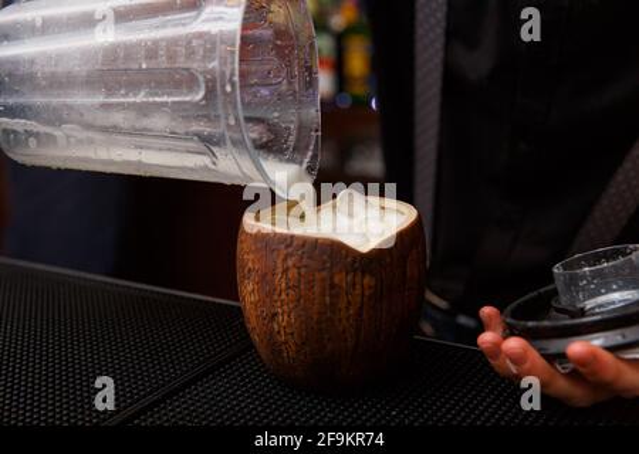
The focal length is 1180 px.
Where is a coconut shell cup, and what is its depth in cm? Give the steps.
Pixel: (330, 301)
Endpoints: (240, 295), (419, 308)
Span in the image = sqrt((419 - 240)^2 + (308 - 295)^2) = 179 px
True span: about 11.0 cm
Distance = focal length * true span / span in the image = 1180 * 11.0 / 179 = 72.5 cm
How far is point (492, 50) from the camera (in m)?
0.99
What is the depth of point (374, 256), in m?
0.71
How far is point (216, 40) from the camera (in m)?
0.72
